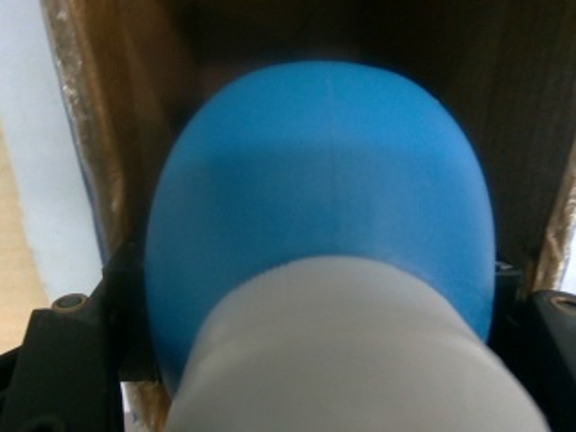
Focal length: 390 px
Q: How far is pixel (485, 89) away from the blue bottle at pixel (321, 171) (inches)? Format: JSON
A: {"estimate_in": 2.3}
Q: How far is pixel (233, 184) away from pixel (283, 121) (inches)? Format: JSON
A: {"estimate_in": 0.6}
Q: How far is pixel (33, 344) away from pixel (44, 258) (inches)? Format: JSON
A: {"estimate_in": 9.4}
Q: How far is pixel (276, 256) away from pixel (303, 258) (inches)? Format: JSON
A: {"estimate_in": 0.2}
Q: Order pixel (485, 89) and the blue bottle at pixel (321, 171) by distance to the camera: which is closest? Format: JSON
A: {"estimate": "blue bottle at pixel (321, 171)"}
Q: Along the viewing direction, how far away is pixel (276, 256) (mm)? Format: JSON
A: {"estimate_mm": 76}
